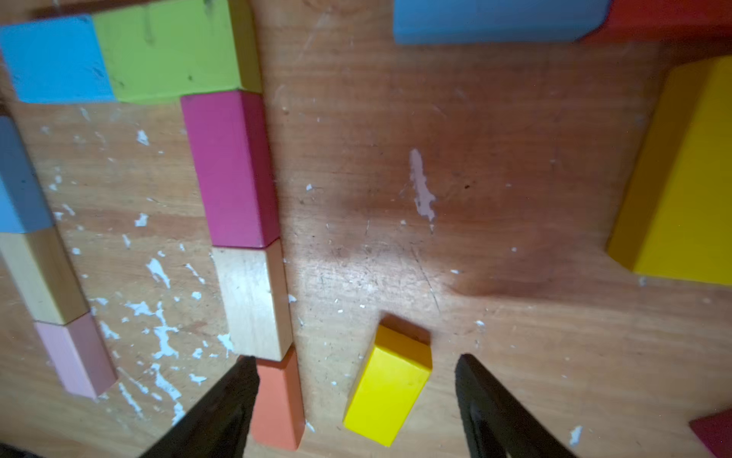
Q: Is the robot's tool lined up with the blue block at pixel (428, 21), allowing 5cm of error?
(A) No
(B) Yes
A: A
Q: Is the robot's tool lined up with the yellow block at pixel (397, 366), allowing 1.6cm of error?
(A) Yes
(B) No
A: B
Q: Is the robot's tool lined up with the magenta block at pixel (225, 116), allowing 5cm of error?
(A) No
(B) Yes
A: A
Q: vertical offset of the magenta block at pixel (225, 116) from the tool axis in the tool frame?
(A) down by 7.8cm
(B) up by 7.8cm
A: B
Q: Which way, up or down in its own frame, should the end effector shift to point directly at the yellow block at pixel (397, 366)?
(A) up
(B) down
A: B
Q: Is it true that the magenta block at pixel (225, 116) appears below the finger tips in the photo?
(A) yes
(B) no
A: B
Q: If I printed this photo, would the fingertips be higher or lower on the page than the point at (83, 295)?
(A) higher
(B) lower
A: B
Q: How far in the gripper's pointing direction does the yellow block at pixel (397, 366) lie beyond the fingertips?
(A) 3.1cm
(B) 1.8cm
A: B
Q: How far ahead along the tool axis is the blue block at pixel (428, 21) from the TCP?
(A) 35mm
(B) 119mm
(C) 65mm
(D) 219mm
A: A
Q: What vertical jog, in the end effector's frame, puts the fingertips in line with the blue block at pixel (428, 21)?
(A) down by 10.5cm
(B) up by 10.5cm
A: B
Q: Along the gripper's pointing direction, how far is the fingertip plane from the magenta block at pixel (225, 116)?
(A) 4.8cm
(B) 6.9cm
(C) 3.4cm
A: A
